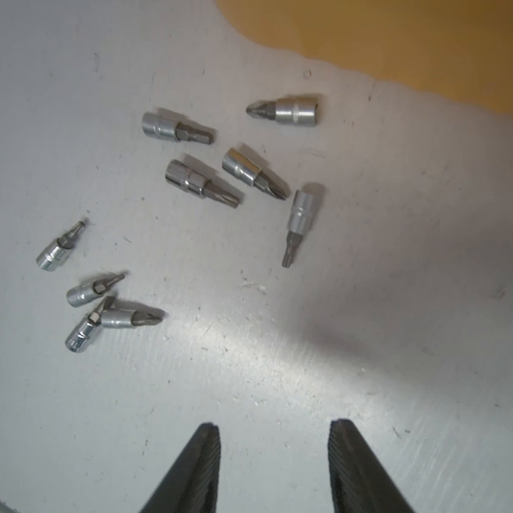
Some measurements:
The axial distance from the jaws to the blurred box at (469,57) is 7.5 cm.
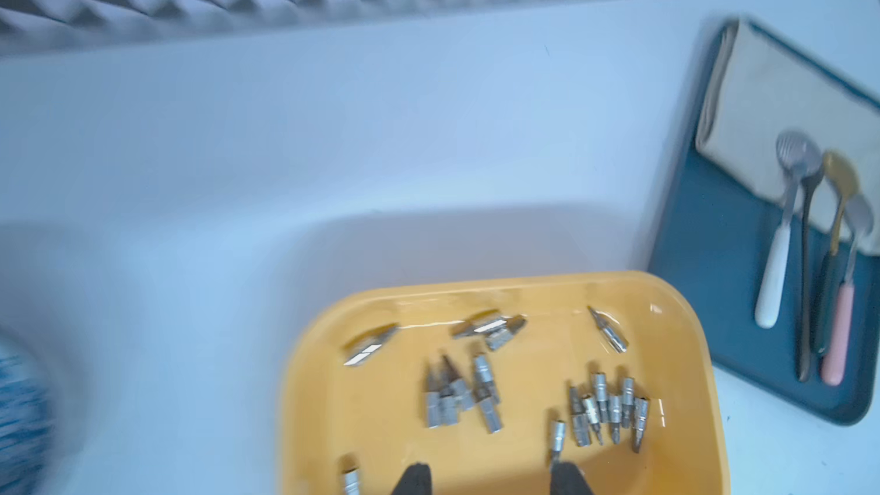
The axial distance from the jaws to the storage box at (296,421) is 8.2 cm.
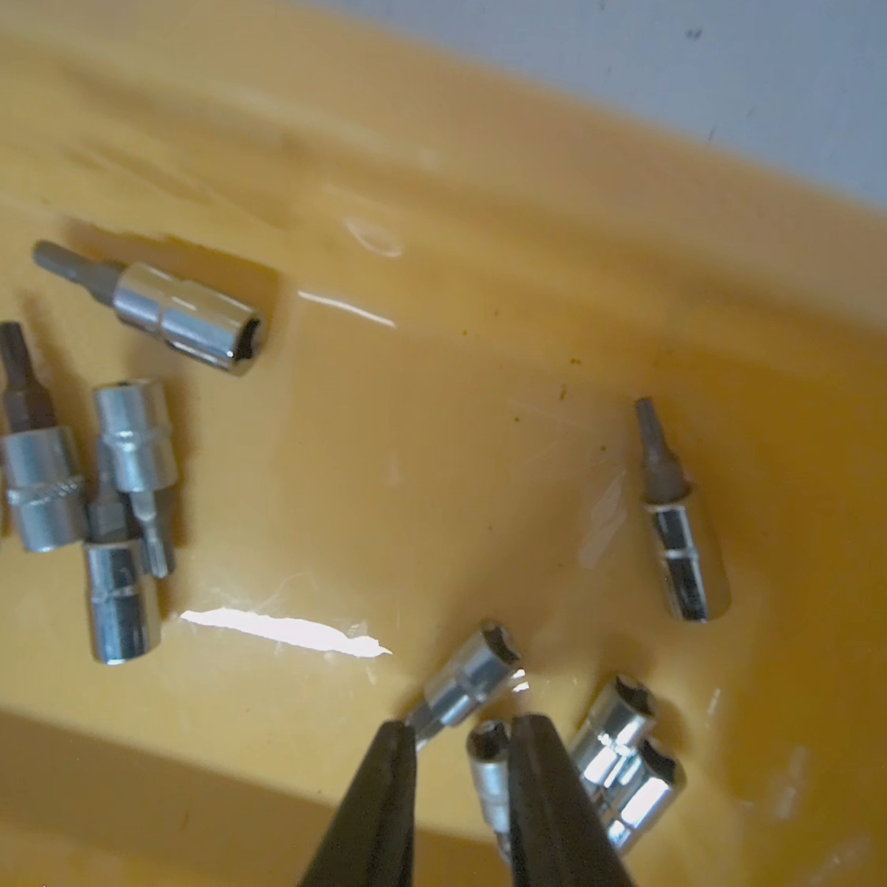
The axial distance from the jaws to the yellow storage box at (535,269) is 3.4 cm.
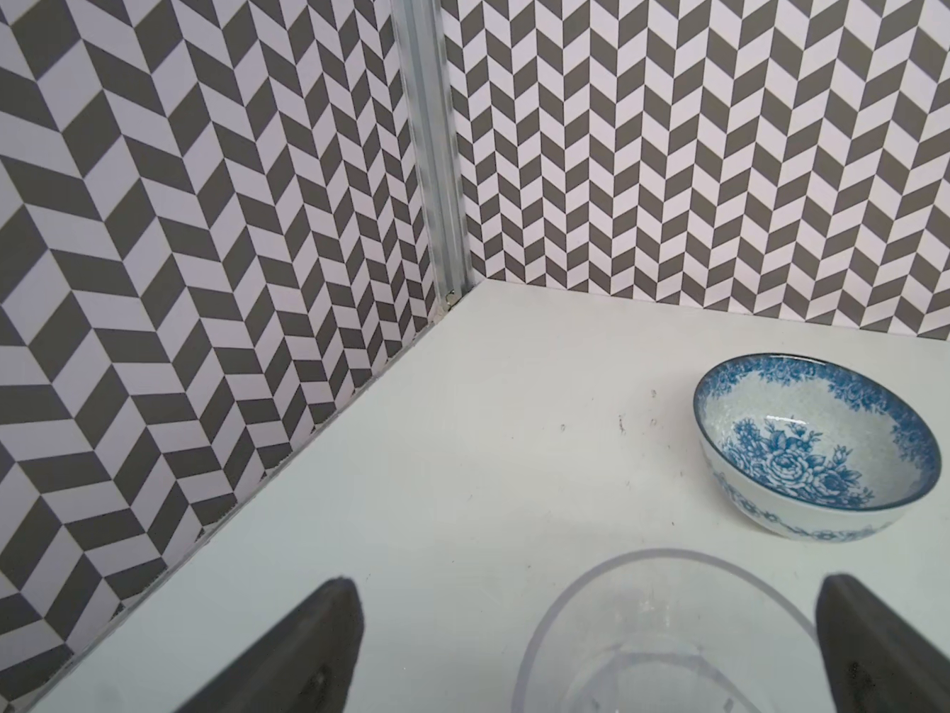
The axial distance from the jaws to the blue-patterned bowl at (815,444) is 16.4 cm.
